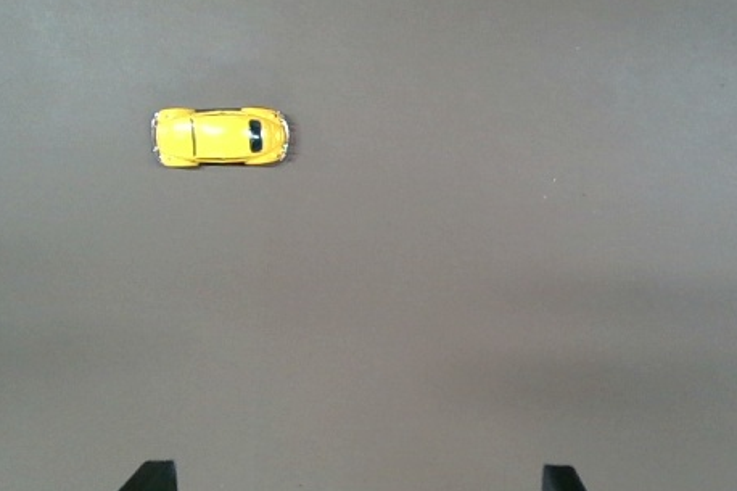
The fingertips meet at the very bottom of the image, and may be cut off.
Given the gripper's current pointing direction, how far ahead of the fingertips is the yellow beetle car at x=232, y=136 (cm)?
34.1 cm along the approach axis.
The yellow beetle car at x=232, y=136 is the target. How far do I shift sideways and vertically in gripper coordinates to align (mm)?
The gripper should go 122 mm to the left and 112 mm up.
